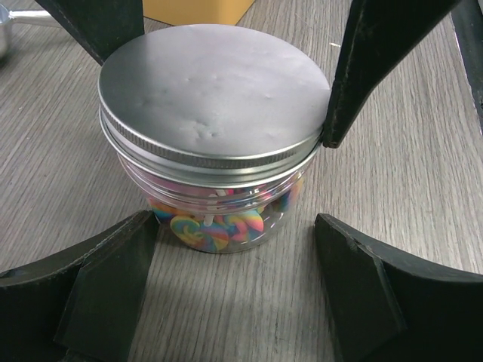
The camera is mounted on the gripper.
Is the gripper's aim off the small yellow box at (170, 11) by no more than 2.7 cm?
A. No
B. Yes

A

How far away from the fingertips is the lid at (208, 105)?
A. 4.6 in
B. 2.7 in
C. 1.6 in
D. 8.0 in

B

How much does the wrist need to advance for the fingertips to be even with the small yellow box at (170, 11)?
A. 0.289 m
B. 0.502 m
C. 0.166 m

C

